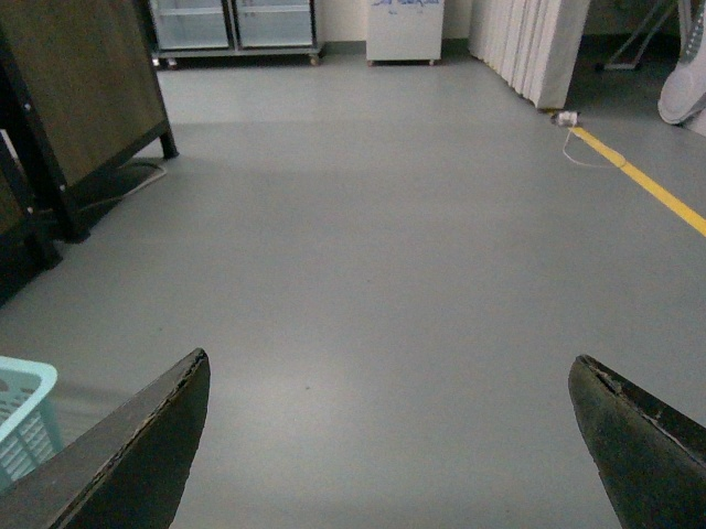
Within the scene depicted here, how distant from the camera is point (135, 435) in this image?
71 mm

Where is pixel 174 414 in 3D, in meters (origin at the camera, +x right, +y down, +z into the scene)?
(-0.033, 0.027, 0.081)

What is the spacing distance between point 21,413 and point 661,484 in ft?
1.953

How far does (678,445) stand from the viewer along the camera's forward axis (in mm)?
70

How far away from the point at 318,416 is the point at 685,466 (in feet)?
2.264

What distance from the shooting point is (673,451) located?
0.233 ft

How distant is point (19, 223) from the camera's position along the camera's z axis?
3.260 feet

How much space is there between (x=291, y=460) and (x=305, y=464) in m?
0.022

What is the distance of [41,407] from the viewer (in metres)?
0.507

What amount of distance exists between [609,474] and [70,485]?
0.310ft

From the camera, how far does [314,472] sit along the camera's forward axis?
64.5cm

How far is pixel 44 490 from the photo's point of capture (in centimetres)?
6.1

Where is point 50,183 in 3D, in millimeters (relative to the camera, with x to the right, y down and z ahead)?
(-746, -213, 1070)

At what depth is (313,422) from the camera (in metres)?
0.708

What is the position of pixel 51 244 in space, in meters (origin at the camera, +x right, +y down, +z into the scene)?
(-0.759, -0.065, 1.093)

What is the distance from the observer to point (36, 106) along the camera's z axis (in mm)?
1012
